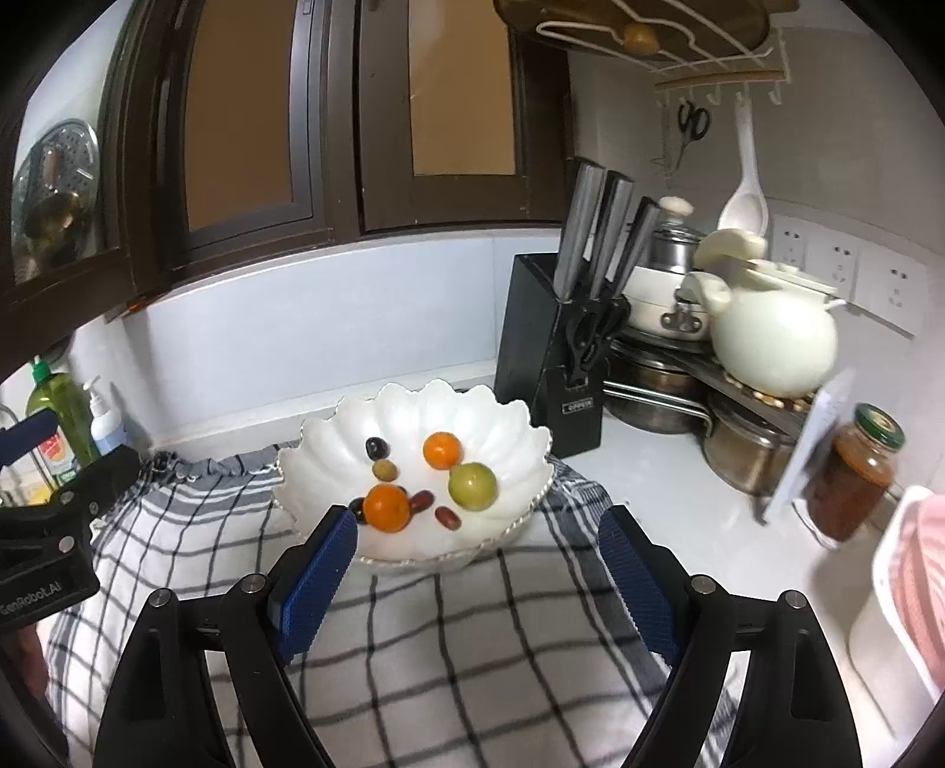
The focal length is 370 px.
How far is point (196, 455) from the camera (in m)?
0.428
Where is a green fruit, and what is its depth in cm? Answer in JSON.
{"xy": [471, 486], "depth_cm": 34.2}
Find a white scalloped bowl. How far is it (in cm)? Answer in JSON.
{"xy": [485, 414], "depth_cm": 44.7}
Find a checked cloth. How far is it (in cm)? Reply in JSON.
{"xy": [449, 650], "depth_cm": 23.5}
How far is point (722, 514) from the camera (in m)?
0.332
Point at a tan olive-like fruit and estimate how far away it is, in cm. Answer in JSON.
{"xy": [385, 470], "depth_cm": 39.4}
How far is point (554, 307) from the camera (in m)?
0.329
